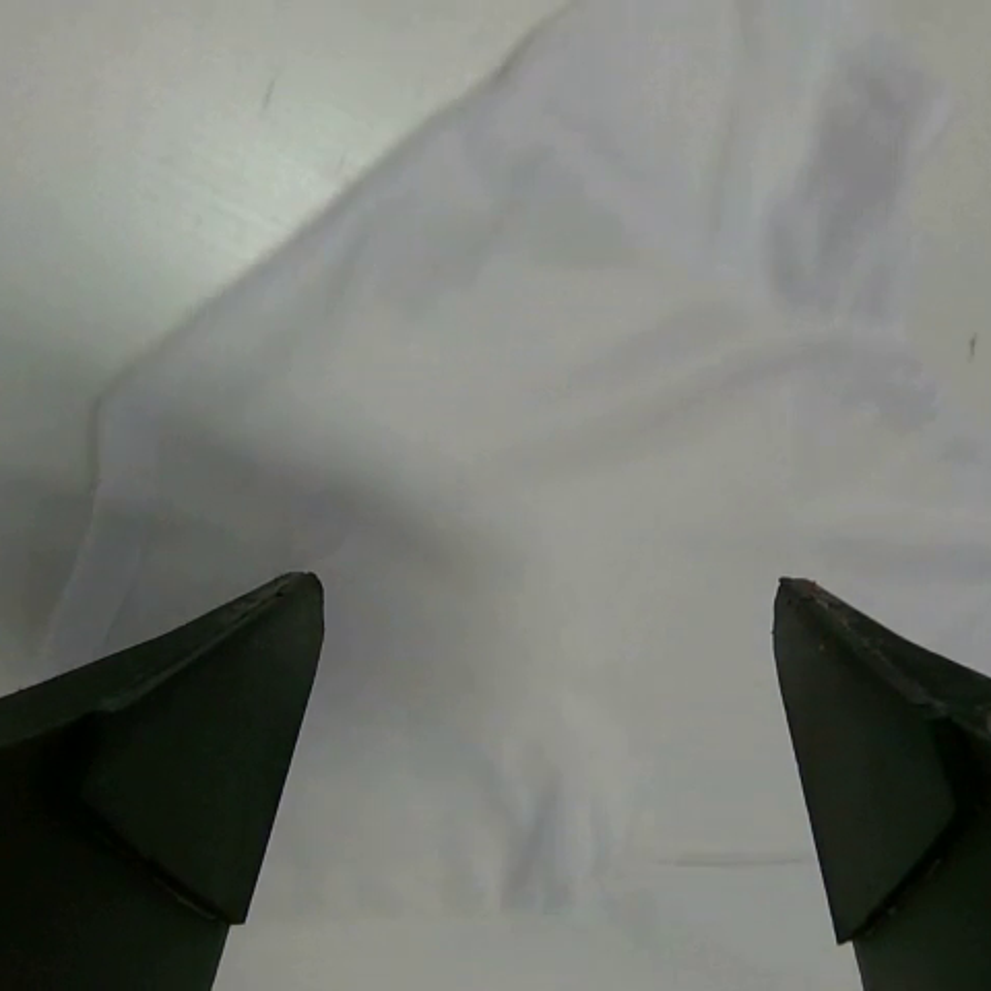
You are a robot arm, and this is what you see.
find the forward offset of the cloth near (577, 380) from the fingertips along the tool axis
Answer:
Approx. 12.6 cm
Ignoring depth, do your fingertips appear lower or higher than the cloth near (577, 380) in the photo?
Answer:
Lower
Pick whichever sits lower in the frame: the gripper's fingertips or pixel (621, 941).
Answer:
Pixel (621, 941)
